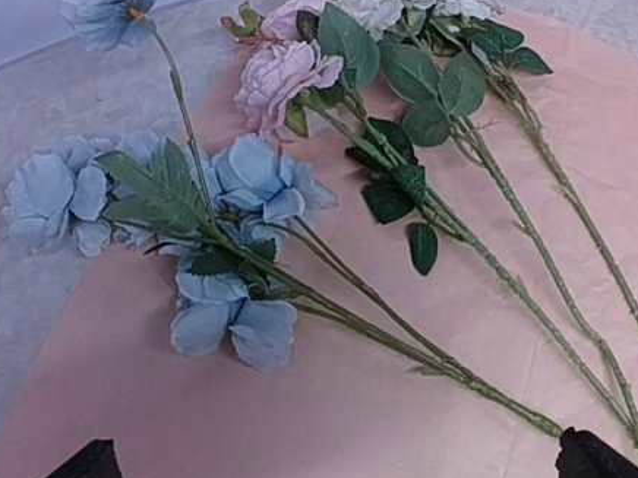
### What's the 3D distance point column 556, row 151 to point column 158, row 335?
The straight-line distance between point column 556, row 151 and point column 158, row 335 is 29.9 centimetres.

### Tell me the distance from the viewpoint to point column 548, row 338.
Relative to the camera, point column 548, row 338 sits at a depth of 27.6 centimetres.

### In this image, is point column 556, row 252 over 20 centimetres away from the camera?
yes

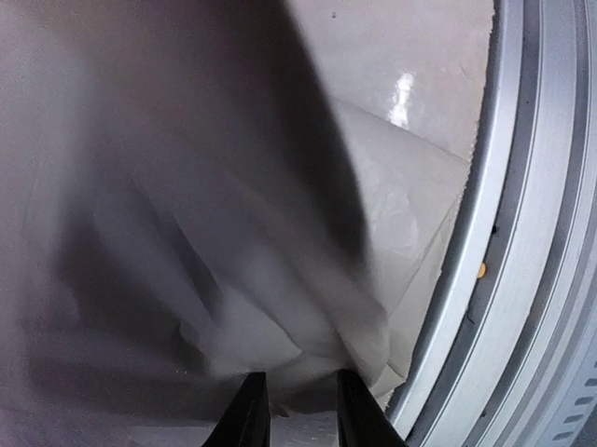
### What's the 3D distance point column 20, row 181 to point column 362, row 325?
The straight-line distance between point column 20, row 181 and point column 362, row 325 is 12.4 centimetres.

### Tell me the distance from the viewpoint to point column 126, row 108.
Relative to the camera, point column 126, row 108 sits at a depth of 8.4 centimetres.

### In this image, is point column 20, row 181 over 20 centimetres away from the camera?
no

